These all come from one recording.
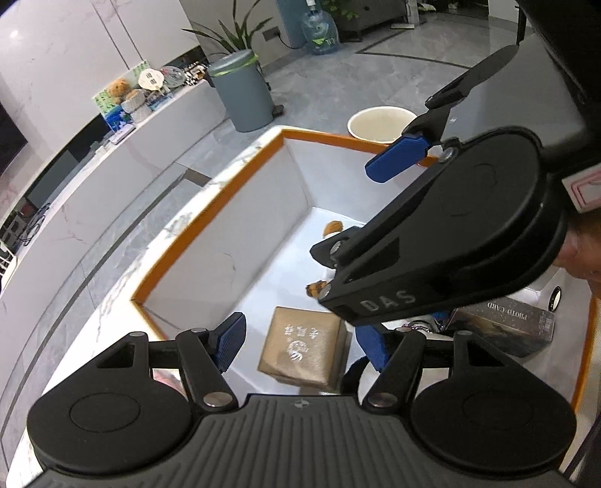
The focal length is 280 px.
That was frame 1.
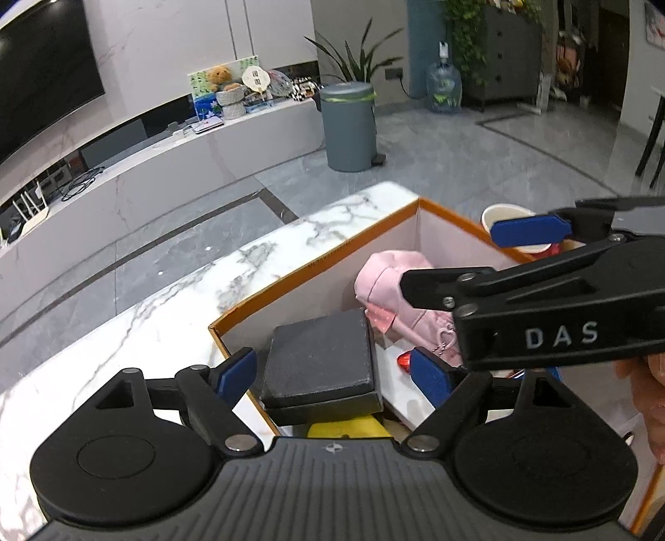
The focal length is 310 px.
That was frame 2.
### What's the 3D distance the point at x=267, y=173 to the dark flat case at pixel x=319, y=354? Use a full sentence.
The estimated distance from the dark flat case at pixel x=319, y=354 to the point at x=267, y=173 is 1.423 meters.

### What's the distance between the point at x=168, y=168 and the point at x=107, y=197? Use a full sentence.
The real-world distance between the point at x=168, y=168 and the point at x=107, y=197 is approximately 0.326 meters.

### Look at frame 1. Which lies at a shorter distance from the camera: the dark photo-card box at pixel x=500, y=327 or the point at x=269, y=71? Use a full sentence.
Of the two, the dark photo-card box at pixel x=500, y=327 and the point at x=269, y=71, the one nearest the camera is the dark photo-card box at pixel x=500, y=327.

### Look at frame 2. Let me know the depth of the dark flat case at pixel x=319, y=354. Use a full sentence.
The dark flat case at pixel x=319, y=354 sits 0.190 meters from the camera.

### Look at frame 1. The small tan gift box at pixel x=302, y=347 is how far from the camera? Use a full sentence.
The estimated depth of the small tan gift box at pixel x=302, y=347 from the camera is 0.195 meters.

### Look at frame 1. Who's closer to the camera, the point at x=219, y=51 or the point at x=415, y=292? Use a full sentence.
Comparing the point at x=219, y=51 and the point at x=415, y=292, the smaller distance from the camera belongs to the point at x=415, y=292.

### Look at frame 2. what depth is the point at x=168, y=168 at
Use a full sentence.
The camera is separated from the point at x=168, y=168 by 1.203 meters.

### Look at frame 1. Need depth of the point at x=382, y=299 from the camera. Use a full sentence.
From where the picture was taken, the point at x=382, y=299 is about 0.085 meters away.

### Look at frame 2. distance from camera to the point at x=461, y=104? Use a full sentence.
The photo places the point at x=461, y=104 at a depth of 2.069 meters.

